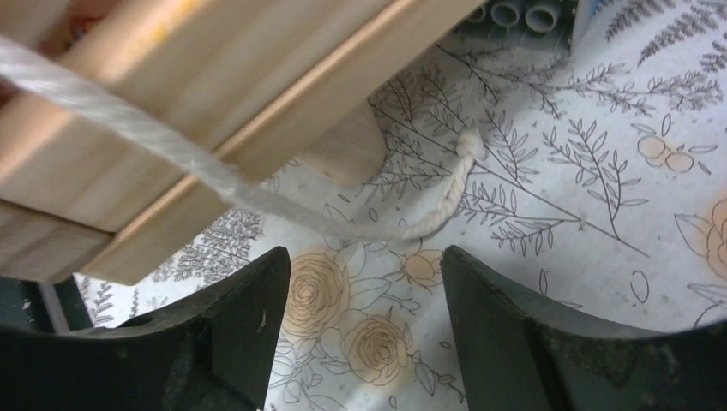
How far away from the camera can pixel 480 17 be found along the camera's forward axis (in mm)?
175

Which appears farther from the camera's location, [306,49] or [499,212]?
[499,212]

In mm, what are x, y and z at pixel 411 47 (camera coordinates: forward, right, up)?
(87, 11, 38)

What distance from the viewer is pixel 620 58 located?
0.516 ft

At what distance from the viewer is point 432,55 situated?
194 mm

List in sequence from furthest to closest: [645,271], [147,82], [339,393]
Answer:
[339,393]
[645,271]
[147,82]

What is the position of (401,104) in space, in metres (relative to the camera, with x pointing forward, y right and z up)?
(0.190, 0.018, 0.054)

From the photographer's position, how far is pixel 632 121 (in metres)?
0.147

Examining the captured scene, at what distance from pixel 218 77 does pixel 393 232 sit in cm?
11.1

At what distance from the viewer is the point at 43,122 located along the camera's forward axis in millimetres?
61

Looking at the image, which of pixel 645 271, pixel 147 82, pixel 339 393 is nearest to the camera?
pixel 147 82

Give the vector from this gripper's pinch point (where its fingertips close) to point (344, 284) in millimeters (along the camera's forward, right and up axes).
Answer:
(17, -9, -15)

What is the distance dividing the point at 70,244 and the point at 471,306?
9.6cm

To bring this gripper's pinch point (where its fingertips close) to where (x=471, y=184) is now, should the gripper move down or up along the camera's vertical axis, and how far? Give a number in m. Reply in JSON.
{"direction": "up", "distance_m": 0.029}

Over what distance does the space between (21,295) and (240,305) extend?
0.257 m

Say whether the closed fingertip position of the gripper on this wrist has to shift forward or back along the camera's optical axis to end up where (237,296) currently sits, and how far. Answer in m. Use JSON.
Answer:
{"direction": "back", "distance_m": 0.057}

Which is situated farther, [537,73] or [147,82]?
[537,73]

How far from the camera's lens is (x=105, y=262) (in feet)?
0.278

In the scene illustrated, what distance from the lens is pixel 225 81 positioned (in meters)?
0.070

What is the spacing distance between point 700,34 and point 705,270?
0.098 metres

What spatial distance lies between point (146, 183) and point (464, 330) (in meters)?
0.093

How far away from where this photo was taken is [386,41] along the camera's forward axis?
8.2 centimetres

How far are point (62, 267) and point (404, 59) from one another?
0.090 m

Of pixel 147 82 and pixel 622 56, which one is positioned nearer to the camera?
pixel 147 82

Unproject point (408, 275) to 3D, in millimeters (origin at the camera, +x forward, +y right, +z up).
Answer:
(157, 18, -28)

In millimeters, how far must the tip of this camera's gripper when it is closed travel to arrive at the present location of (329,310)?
34

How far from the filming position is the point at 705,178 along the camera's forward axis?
131mm
